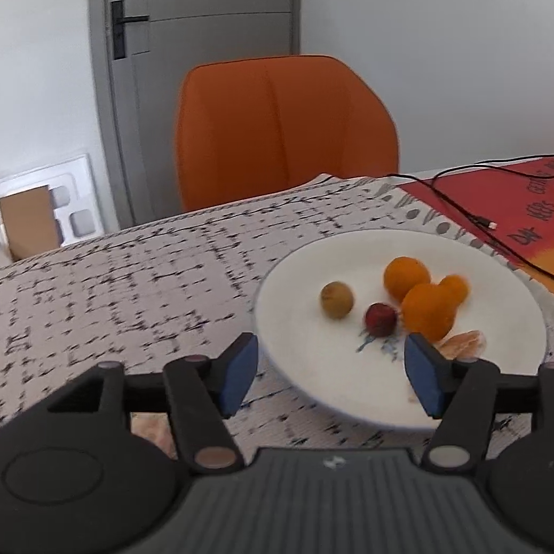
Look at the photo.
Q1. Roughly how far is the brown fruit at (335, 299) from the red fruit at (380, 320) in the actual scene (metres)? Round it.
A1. About 0.04m apart.

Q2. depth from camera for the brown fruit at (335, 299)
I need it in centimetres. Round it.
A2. The brown fruit at (335, 299) sits about 29cm away.

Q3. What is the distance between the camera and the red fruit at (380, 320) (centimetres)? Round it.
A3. 28cm or so.

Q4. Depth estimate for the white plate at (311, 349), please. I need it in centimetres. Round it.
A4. Approximately 27cm.

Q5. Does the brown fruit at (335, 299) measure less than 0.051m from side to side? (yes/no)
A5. yes

